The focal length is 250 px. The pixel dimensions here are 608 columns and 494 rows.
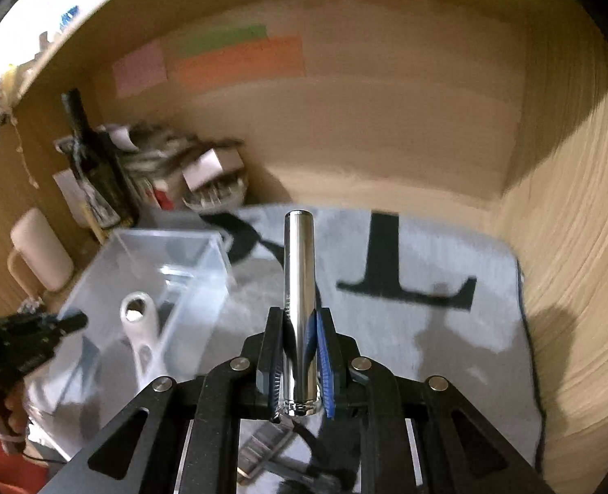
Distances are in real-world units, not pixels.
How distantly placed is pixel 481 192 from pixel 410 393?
38.0 cm

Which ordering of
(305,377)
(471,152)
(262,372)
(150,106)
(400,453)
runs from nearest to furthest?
(400,453) < (262,372) < (305,377) < (471,152) < (150,106)

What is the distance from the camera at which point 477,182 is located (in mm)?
312

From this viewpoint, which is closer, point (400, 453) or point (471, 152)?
point (400, 453)

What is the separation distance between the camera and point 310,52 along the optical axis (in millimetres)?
261

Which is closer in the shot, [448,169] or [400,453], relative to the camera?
[400,453]

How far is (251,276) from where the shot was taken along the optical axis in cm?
29.4

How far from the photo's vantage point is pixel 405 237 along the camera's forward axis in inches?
12.57

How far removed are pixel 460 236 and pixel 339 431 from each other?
0.944ft

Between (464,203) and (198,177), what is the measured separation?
0.420 meters

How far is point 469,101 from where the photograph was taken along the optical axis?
9.54 inches

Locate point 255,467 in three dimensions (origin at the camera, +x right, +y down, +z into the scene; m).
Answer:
(-0.037, 0.176, 0.140)

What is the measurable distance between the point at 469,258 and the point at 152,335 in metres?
0.385

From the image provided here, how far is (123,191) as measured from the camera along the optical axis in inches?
12.09

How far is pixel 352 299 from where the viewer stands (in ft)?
0.863

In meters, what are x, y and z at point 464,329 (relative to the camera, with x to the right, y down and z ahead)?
(0.173, 0.086, 0.219)

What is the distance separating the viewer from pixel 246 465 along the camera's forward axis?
141 mm

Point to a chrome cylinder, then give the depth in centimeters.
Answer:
[299,270], 12.1 centimeters
